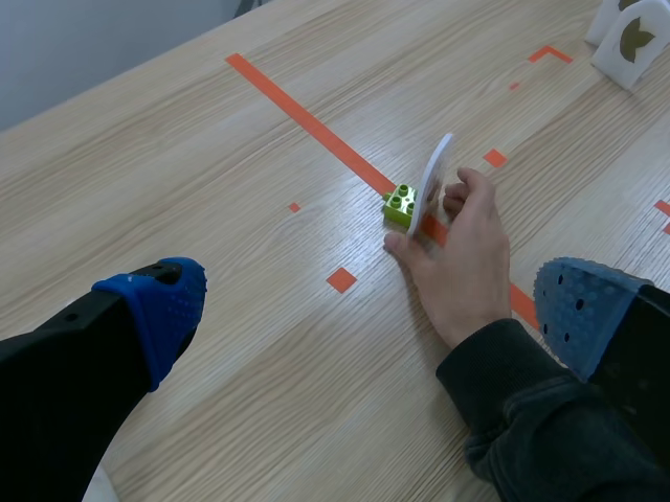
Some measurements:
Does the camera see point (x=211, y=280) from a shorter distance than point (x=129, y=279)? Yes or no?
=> No.
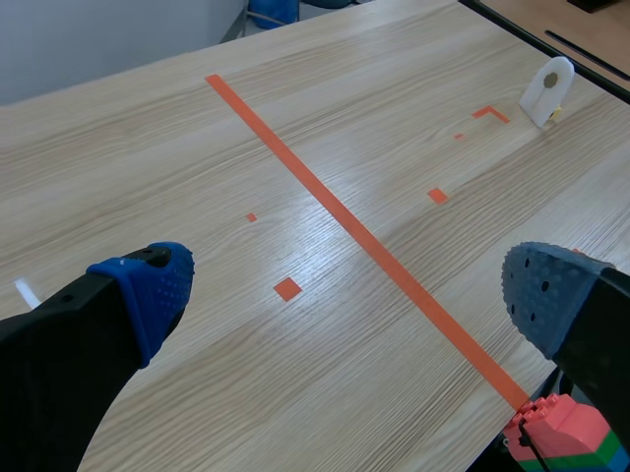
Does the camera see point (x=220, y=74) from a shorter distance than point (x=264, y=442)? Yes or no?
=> No.
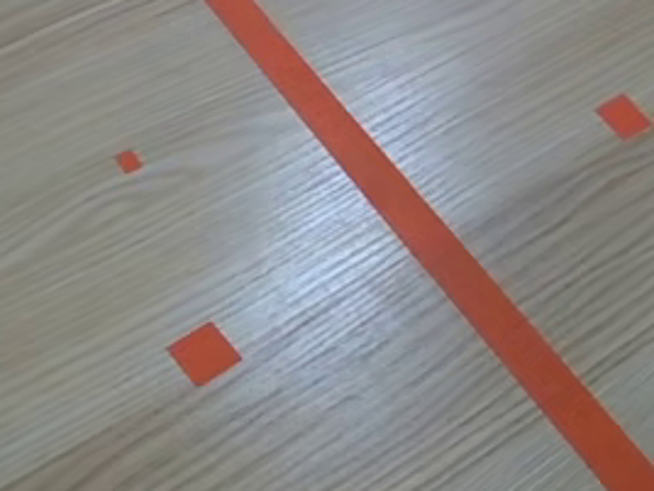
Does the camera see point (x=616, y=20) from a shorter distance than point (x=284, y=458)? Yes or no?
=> No.
